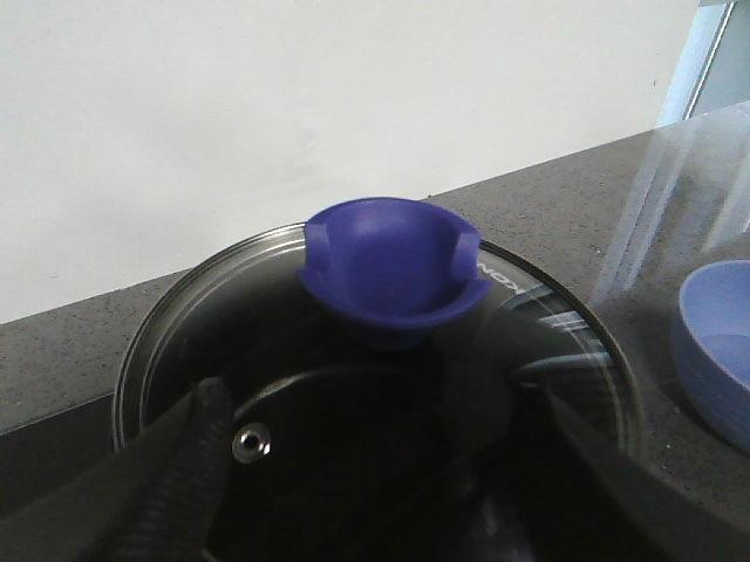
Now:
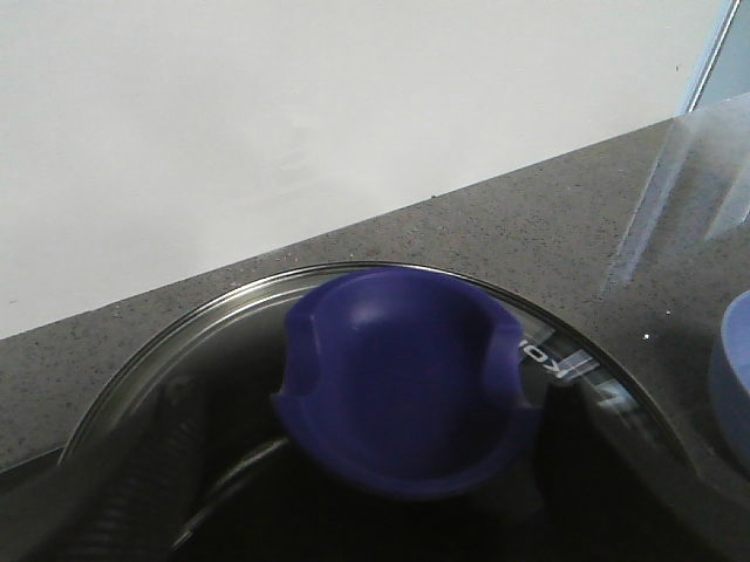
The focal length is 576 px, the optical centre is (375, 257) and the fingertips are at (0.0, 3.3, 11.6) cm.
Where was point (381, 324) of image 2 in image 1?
[377, 237]
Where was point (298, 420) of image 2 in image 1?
[316, 285]
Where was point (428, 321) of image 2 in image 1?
[409, 233]
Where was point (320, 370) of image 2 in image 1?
[331, 261]
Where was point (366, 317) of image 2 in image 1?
[363, 230]
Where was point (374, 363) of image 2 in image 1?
[367, 259]
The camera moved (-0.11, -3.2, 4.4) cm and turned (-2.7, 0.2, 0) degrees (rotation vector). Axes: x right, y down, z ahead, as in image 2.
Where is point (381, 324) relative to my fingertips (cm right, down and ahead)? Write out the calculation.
In image 1: (377, 237)
Lens distortion: small
Without the rotation = (377, 237) rotated by (2.7, -0.2, 0) degrees = (375, 210)
Disparity in y = 210 - 324 = -114 px
Pixels from centre = 210 - 257 = -47 px
Depth = (focal length * move down - pixels from centre * move ahead) / disparity = (576 * (-3.2) - (-47) * 4.4) / (-114) = (-1843.2 - (-206.8)) / (-114) = -1636.4 / (-114) = 14.4 cm
Right of the camera = (x - centre x) * depth / focal length = (381 - 375) * 14.4 / 576 = 0.2 cm
Down from the camera = (y - centre y) * depth / focal length = (324 - 257) * 14.4 / 576 = 1.7 cm
From the fingertips = (right, down, depth) - fingertips = (0.2, 1.7, 14.4) - (0.0, 3.3, 11.6) = (0.2, -1.6, 2.8) cm
Would closing now pinch that exact spot? no
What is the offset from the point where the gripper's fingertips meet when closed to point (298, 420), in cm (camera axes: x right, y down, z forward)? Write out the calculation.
In image 1: (316, 285)
Lens distortion: small
Without the rotation = (316, 285) rotated by (2.7, -0.2, 0) degrees = (314, 258)
Disparity in y = 258 - 420 = -162 px
Pixels from centre = 258 - 257 = 1 px
Depth = (focal length * move down - pixels from centre * move ahead) / disparity = (576 * (-3.2) - 1 * 4.4) / (-162) = (-1843.2 - 4.4) / (-162) = -1847.6 / (-162) = 11.4 cm
Right of the camera = (x - centre x) * depth / focal length = (298 - 375) * 11.4 / 576 = -1.5 cm
Down from the camera = (y - centre y) * depth / focal length = (420 - 257) * 11.4 / 576 = 3.2 cm
From the fingertips = (right, down, depth) - fingertips = (-1.5, 3.2, 11.4) - (0.0, 3.3, 11.6) = (-1.5, -0.1, -0.2) cm
Would closing now pinch that exact spot? yes
